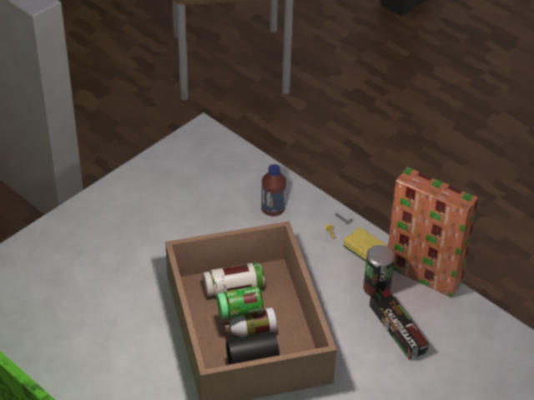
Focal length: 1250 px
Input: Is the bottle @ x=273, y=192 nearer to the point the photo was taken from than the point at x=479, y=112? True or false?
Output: True
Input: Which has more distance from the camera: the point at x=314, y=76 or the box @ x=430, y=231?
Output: The point at x=314, y=76
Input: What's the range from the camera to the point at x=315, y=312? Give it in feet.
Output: 9.1 feet
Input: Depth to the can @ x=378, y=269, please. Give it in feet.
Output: 9.5 feet
